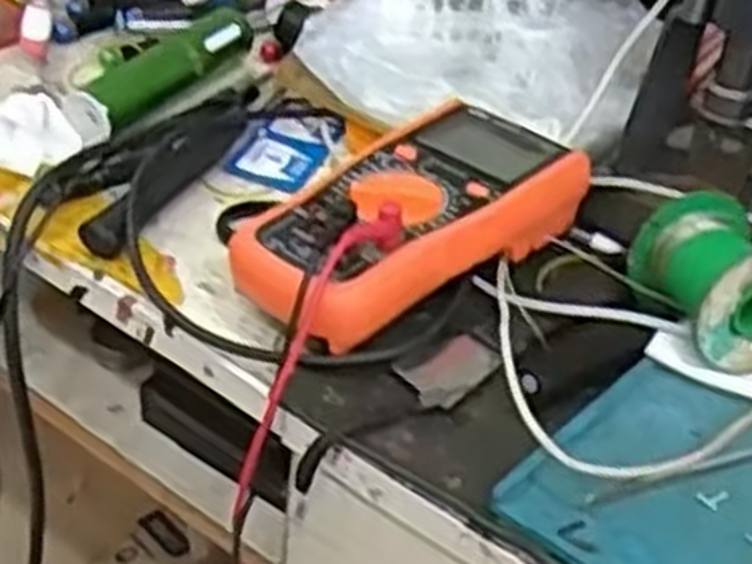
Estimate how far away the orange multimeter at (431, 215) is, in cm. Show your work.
Opposite edges: (269, 320), (580, 150)
Real size: about 17.4 cm
Apparent size = sqrt((580 - 269)^2 + (320 - 150)^2) = 354 px
Focal length: about 1270 px
Distance = focal length * real size / apparent size = 1270 * 17.4 / 354 = 62.4 cm
